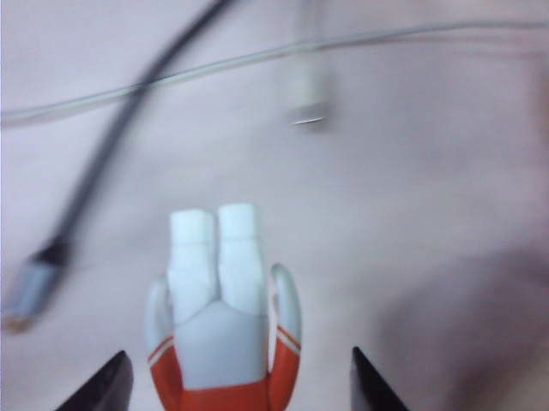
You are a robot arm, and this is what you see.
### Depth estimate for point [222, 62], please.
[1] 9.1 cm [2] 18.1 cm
2

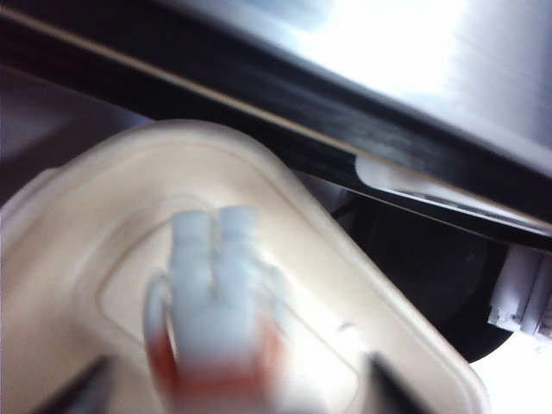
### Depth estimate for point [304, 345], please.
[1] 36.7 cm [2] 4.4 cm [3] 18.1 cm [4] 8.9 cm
3

